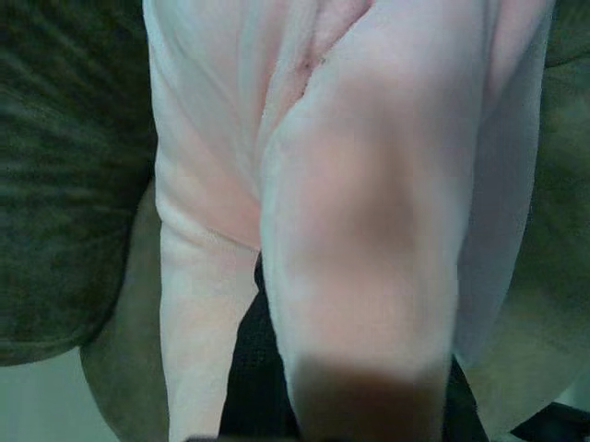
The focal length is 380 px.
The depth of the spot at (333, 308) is 2.3 in.
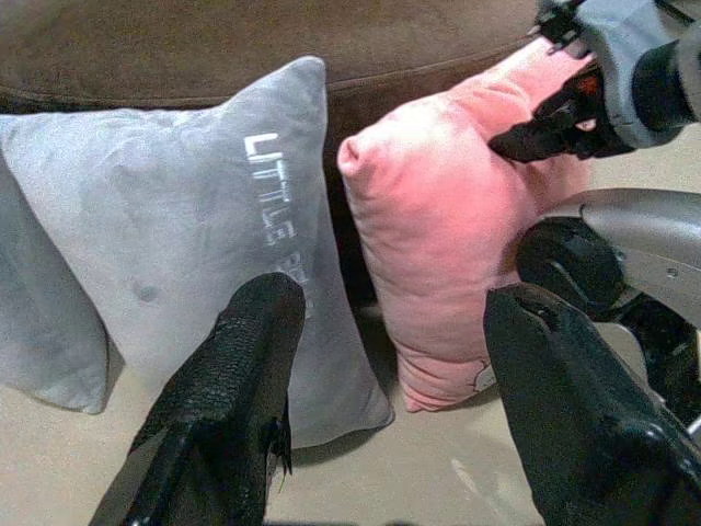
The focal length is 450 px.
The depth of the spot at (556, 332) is 3.0 in.
